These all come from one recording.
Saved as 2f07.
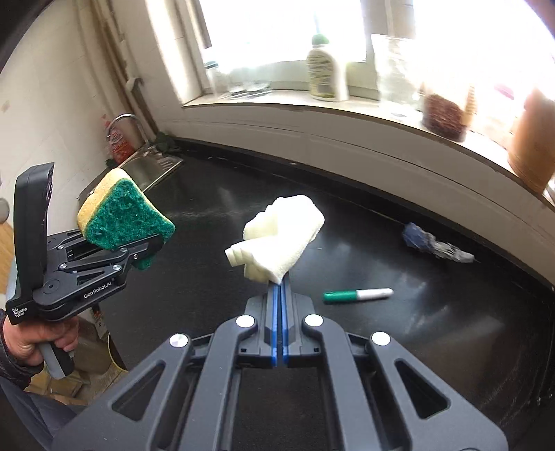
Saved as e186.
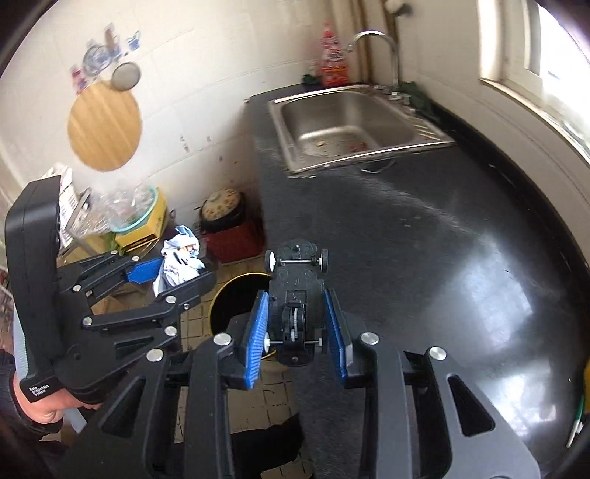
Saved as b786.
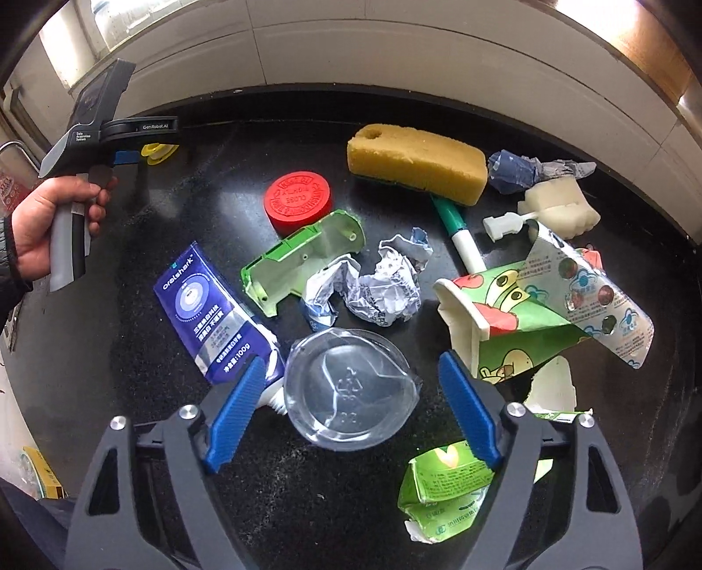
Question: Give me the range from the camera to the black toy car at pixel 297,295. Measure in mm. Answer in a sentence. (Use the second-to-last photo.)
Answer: The black toy car at pixel 297,295 sits about 127 millimetres away.

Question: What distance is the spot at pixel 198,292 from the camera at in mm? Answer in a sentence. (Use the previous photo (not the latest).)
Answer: I'd estimate 155 millimetres.

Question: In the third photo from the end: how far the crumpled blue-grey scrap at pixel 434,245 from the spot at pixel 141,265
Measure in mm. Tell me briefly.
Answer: About 395 millimetres apart.

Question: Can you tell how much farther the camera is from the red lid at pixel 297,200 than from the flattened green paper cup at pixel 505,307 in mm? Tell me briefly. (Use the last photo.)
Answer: Roughly 67 millimetres farther from the camera.

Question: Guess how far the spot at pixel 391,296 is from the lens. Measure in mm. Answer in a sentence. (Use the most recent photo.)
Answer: The depth is 138 millimetres.

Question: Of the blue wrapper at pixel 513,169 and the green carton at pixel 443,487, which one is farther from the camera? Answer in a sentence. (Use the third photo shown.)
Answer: The farther one is the blue wrapper.

